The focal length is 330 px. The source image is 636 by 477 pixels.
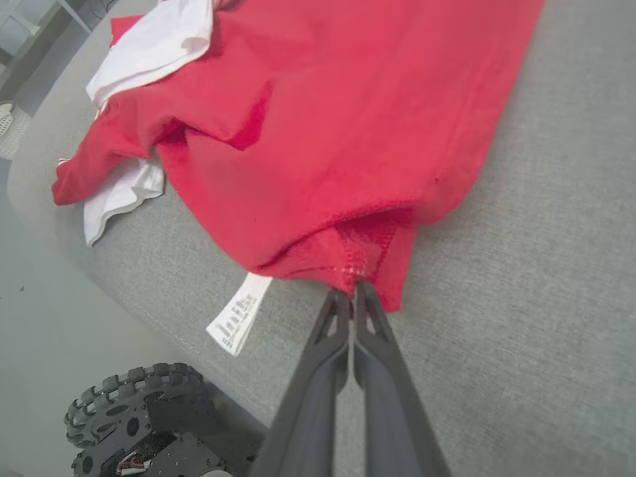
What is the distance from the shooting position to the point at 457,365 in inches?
5.25

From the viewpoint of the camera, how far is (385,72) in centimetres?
18.3

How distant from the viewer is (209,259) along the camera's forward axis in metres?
0.231

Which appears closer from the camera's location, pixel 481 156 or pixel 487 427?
pixel 487 427

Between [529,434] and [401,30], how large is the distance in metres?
0.217

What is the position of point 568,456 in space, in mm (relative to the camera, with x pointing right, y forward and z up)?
(92, 105, -81)

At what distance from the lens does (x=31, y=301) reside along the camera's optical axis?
1.072m

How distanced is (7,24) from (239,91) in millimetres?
2476

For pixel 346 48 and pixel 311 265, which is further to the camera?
pixel 346 48

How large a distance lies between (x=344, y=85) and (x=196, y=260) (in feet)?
0.496

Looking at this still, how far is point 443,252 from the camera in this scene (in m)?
0.152

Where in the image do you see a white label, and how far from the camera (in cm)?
[238,315], 20.4 cm

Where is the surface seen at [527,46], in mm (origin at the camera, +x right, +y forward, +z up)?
(111, 170, 103)

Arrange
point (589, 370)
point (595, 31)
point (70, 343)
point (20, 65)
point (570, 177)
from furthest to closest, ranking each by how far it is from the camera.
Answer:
point (20, 65) > point (70, 343) > point (595, 31) > point (570, 177) > point (589, 370)

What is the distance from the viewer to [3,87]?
1.828 metres

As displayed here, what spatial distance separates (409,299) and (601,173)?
9.9 cm

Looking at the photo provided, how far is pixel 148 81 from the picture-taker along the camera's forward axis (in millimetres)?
273

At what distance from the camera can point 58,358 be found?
0.914 m
